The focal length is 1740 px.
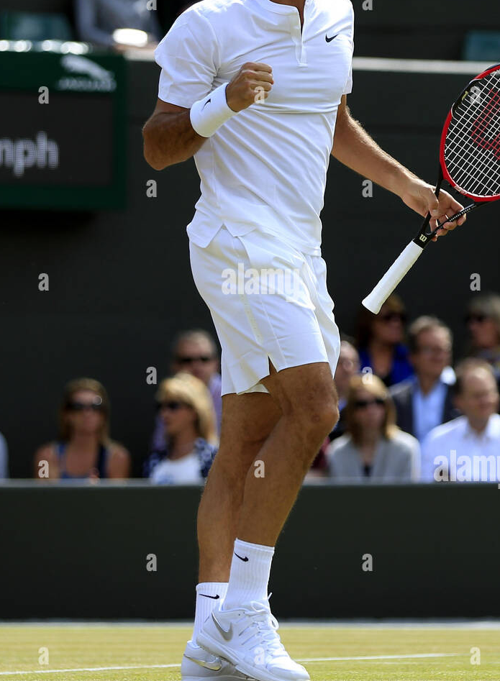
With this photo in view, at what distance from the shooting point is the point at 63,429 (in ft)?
33.4

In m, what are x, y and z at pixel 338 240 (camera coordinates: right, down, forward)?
(0.63, -0.71, 12.36)

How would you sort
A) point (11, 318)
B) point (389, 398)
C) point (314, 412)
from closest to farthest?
point (314, 412), point (389, 398), point (11, 318)

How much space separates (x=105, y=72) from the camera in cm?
1152

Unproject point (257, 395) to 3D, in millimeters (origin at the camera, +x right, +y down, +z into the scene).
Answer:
(23, 159, 5003)

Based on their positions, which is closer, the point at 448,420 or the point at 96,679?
the point at 96,679

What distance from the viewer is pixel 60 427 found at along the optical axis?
405 inches

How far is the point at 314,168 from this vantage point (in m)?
5.02

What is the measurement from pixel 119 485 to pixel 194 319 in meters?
2.58

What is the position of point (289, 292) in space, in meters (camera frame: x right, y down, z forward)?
(0.11, -0.13, 4.83)

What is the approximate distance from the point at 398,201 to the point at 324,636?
16.5 feet

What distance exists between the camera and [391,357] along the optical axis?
11021 mm

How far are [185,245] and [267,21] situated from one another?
23.7 feet

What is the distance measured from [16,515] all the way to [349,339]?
3.16 metres

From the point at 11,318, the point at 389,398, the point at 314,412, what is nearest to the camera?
the point at 314,412

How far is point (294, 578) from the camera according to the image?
9.73 meters

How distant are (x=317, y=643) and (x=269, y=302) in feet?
9.29

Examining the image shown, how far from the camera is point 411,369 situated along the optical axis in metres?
10.9

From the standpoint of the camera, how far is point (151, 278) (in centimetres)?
1209

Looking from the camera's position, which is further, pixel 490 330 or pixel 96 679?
pixel 490 330

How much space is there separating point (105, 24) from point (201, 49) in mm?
7389

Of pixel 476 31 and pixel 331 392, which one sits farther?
pixel 476 31

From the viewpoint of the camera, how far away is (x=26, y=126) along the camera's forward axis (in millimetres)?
11358
